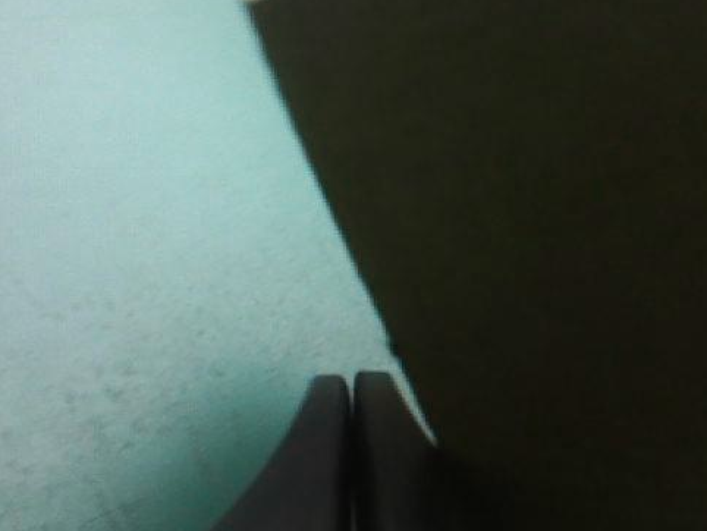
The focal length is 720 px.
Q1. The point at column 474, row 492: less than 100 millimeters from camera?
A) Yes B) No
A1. A)

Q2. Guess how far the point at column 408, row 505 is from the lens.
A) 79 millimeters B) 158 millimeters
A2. A)

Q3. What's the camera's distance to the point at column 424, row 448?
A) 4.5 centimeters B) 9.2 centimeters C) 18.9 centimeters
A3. B)

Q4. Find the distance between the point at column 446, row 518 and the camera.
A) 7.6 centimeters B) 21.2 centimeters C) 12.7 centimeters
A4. A)

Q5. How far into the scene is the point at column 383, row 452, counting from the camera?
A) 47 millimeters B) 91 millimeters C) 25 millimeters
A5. B)

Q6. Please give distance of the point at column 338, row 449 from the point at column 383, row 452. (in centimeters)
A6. 0.6 centimeters

